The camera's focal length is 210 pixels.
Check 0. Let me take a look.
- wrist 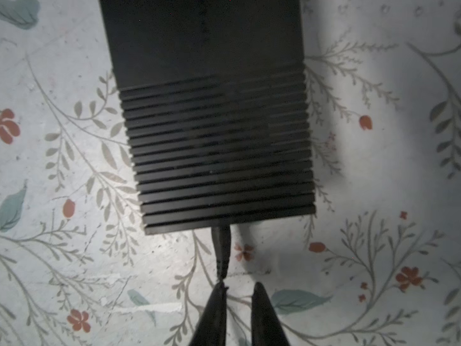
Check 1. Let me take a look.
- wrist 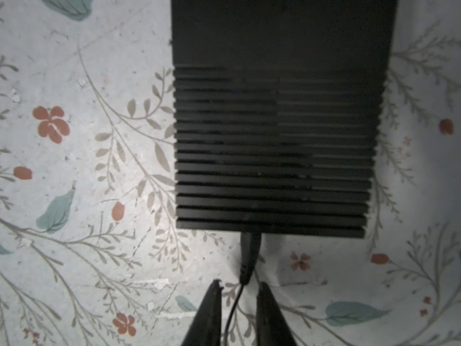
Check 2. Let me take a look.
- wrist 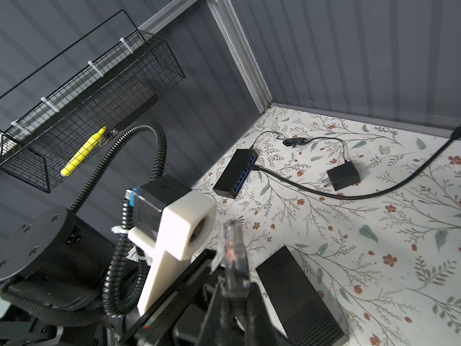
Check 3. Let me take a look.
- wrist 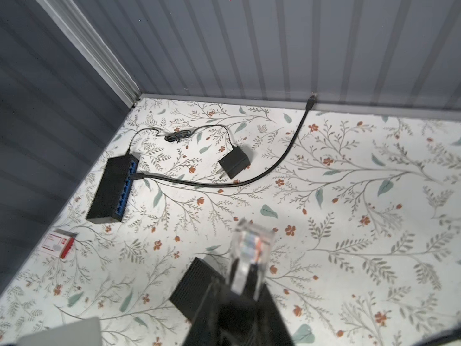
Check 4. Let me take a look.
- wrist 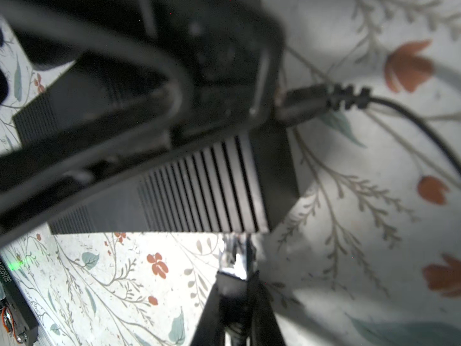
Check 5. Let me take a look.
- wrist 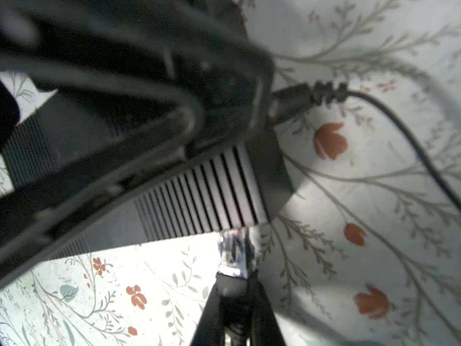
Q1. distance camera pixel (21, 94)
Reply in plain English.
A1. I'd estimate 152 millimetres.

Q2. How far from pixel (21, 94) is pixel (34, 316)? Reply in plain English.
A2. approx 205 millimetres

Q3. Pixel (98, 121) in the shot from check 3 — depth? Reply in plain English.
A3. 631 millimetres, roughly.

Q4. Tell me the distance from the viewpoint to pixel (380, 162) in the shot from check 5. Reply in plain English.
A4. Somewhere near 65 millimetres.

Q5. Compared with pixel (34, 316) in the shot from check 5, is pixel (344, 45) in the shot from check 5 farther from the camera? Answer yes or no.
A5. no

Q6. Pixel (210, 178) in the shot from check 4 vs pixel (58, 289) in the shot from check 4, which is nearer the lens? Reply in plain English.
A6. Pixel (210, 178) in the shot from check 4 is closer to the camera.

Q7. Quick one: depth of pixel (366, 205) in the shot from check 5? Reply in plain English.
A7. It's 69 millimetres away.

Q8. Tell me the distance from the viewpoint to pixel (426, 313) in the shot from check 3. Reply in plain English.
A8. Approximately 239 millimetres.

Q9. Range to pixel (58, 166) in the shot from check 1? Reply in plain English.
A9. Its depth is about 106 millimetres.

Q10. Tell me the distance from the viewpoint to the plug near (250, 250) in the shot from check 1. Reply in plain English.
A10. Somewhere near 99 millimetres.

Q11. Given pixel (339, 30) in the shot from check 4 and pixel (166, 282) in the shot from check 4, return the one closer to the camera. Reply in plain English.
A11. It looks like pixel (339, 30) in the shot from check 4 is nearer.

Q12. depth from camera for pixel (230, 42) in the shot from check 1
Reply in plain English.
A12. It's 69 millimetres away.

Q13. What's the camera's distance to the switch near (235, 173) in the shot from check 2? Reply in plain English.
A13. Approximately 568 millimetres.

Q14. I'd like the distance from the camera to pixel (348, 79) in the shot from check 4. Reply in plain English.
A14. The depth is 61 millimetres.

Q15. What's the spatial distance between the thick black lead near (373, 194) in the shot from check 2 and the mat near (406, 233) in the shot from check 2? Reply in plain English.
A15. Looks like 75 millimetres.

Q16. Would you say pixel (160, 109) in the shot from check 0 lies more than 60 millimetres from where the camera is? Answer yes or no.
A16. yes

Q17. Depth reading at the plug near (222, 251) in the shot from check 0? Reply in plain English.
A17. Around 99 millimetres.

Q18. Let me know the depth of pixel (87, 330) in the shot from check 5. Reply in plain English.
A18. About 176 millimetres.

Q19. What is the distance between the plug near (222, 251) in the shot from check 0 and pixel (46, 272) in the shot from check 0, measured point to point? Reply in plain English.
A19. About 101 millimetres, straight-line.

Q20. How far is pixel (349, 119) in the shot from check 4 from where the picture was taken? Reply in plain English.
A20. About 63 millimetres.

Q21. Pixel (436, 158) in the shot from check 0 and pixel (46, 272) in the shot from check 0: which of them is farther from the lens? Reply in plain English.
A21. I think pixel (46, 272) in the shot from check 0.

